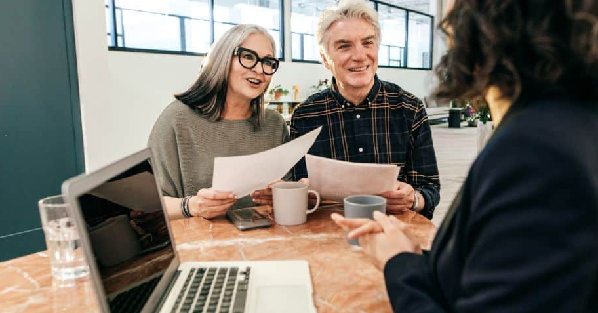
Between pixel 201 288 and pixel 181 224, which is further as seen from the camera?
pixel 181 224

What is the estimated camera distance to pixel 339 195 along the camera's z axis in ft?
4.52

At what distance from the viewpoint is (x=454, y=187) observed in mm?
4981

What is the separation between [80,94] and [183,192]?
2058 millimetres

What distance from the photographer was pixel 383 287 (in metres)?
0.90

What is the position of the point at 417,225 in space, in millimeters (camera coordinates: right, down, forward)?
(350, 204, 1307)

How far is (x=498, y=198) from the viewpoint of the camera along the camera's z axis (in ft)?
1.51

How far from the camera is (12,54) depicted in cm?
313

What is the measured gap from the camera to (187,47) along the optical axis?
707cm

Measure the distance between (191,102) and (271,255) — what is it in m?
0.96

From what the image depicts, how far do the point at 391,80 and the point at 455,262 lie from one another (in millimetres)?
11033

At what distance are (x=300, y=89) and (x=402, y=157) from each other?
697 centimetres

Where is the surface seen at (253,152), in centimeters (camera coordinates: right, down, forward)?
(-19, -2, 190)

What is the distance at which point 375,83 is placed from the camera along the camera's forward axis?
6.33 feet

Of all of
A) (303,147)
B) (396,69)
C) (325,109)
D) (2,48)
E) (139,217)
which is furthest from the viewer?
(396,69)

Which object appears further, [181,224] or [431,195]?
[431,195]

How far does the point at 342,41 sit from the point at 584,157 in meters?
1.51

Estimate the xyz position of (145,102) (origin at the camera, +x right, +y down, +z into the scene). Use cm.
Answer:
(-197, -70, 602)

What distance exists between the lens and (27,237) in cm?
326

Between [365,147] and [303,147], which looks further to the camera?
[365,147]

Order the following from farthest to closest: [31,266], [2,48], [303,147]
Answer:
[2,48], [303,147], [31,266]

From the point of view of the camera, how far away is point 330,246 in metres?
1.13

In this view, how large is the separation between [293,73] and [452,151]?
325 cm
